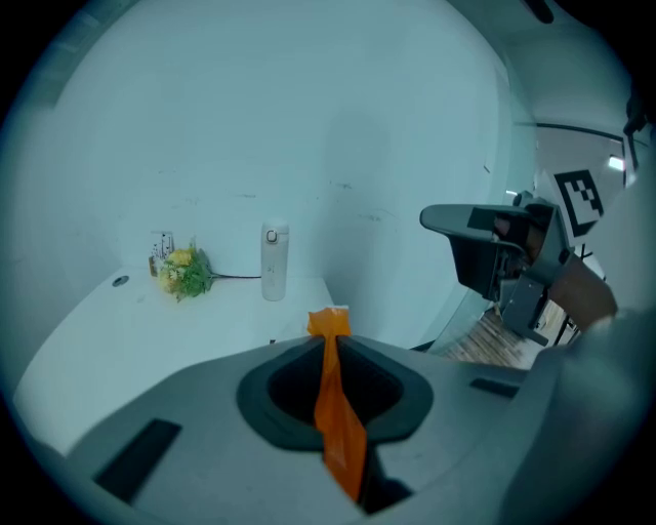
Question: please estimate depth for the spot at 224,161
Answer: About 30.2 cm.

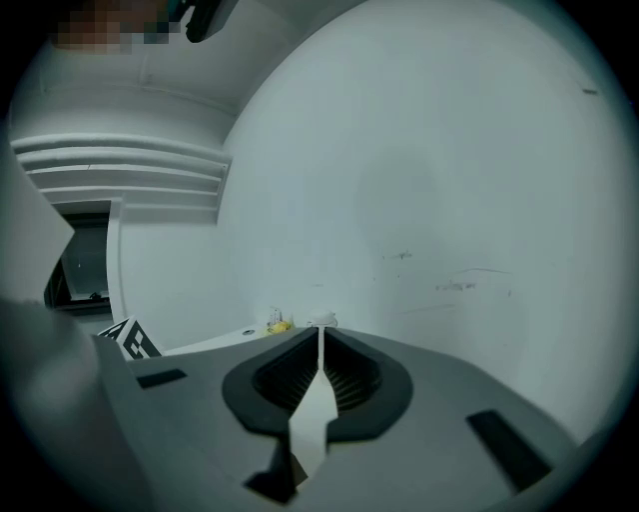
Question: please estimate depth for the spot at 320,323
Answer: About 31.7 cm.

